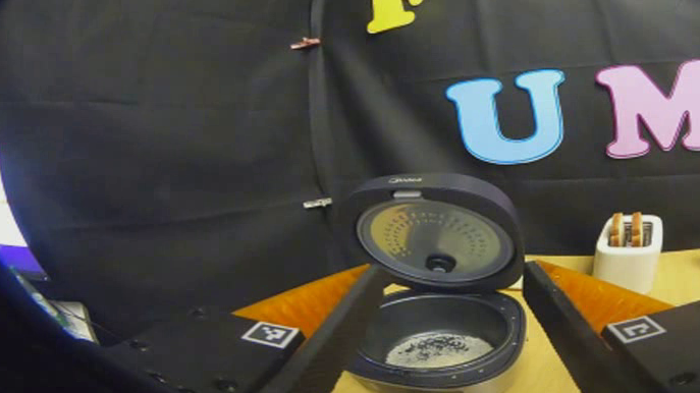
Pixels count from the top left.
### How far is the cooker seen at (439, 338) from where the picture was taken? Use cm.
48cm.

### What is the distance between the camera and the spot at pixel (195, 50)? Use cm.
89cm.

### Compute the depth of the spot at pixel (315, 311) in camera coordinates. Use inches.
5in.

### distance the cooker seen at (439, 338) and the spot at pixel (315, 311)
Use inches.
17in.

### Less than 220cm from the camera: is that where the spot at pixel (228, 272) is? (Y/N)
Y.

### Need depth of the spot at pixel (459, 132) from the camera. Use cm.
90cm.

